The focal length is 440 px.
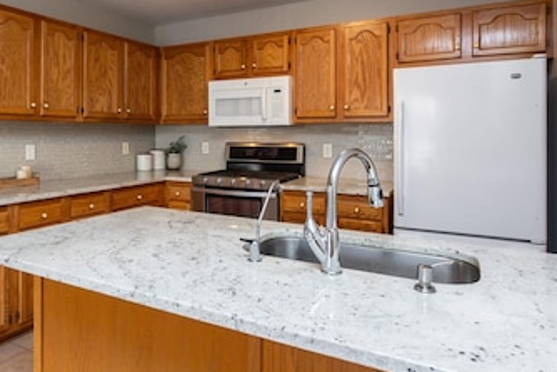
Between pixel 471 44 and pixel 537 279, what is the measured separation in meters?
2.17

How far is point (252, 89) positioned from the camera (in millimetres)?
3640

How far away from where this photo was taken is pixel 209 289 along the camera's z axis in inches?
43.4

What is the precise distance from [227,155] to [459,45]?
2.17 metres

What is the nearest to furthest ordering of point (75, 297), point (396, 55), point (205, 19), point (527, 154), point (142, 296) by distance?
point (142, 296), point (75, 297), point (527, 154), point (396, 55), point (205, 19)

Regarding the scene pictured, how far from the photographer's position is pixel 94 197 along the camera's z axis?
3.15 meters

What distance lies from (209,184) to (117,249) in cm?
215

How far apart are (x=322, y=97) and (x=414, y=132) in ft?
2.85

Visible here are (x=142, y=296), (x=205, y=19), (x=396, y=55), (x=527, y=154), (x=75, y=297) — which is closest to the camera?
(x=142, y=296)

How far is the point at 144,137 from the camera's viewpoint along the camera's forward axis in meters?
4.51

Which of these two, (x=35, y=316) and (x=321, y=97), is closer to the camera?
(x=35, y=316)

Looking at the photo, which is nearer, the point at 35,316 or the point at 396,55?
the point at 35,316

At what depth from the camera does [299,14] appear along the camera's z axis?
382 cm

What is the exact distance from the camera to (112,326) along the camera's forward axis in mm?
1458

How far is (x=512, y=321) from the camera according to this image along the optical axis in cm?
101

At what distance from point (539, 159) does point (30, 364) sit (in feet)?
10.0

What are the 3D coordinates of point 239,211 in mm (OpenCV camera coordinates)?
(-324, 179, 3422)

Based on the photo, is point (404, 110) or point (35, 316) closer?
point (35, 316)

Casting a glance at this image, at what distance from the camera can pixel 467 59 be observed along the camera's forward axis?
303 centimetres

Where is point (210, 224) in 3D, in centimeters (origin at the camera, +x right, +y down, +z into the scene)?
(-29, 15, 183)

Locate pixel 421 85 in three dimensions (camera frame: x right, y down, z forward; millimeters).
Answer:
(874, -642, 2828)

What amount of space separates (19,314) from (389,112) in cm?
284

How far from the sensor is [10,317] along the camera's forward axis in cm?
263
